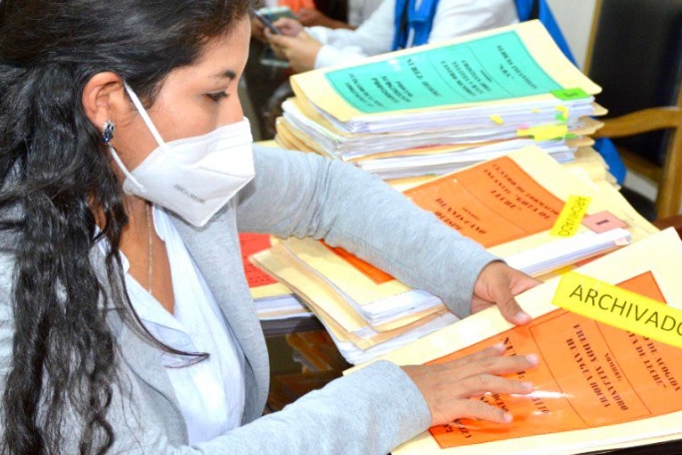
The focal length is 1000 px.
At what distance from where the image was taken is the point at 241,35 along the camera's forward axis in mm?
1009

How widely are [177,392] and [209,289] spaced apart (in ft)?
0.54

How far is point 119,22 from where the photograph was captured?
92cm

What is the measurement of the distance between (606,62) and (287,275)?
1.44 meters

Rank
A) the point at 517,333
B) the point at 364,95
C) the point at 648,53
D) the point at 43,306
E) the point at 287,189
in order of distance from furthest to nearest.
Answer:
the point at 648,53 → the point at 364,95 → the point at 287,189 → the point at 517,333 → the point at 43,306

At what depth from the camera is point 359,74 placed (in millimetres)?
1625

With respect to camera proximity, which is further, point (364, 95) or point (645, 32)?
point (645, 32)

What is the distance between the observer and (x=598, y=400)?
96 centimetres

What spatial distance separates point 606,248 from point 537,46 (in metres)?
0.55

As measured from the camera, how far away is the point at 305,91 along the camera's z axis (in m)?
1.57

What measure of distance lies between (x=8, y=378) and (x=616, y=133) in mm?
1528

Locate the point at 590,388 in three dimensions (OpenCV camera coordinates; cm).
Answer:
(24, 16, 97)

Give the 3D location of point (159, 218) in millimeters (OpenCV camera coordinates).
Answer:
(-208, -11, 1148)

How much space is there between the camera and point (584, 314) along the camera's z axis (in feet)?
3.49

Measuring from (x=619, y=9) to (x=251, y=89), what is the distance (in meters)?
0.90

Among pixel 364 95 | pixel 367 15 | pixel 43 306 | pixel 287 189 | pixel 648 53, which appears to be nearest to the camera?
pixel 43 306

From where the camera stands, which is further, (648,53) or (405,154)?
(648,53)

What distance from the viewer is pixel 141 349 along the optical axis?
956 millimetres

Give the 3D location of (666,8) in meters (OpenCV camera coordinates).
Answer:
(0.73, -0.49, 2.23)

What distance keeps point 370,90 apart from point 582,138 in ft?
1.11

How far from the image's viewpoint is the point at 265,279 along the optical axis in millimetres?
1323

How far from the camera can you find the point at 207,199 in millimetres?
1094
